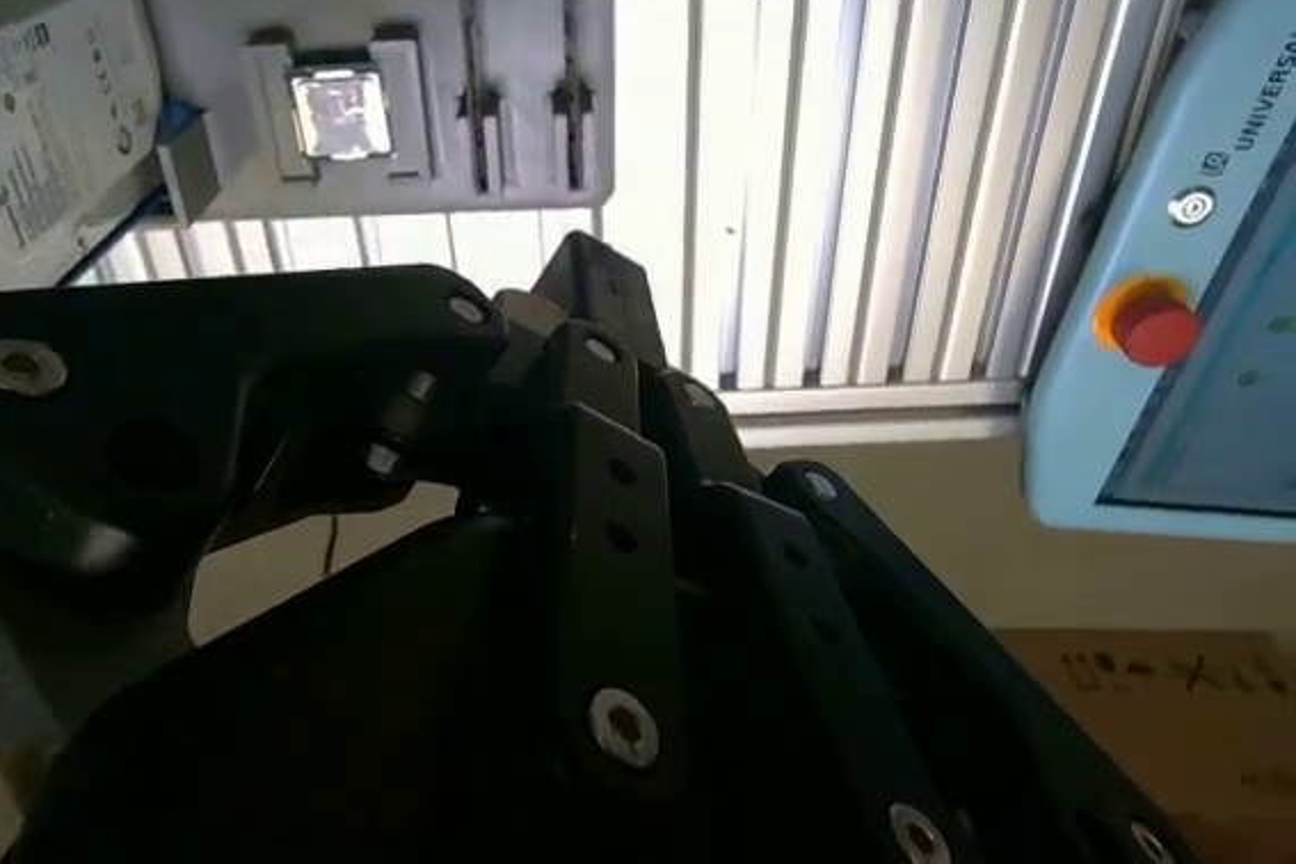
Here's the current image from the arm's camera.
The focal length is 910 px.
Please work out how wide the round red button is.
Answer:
3.1 centimetres.
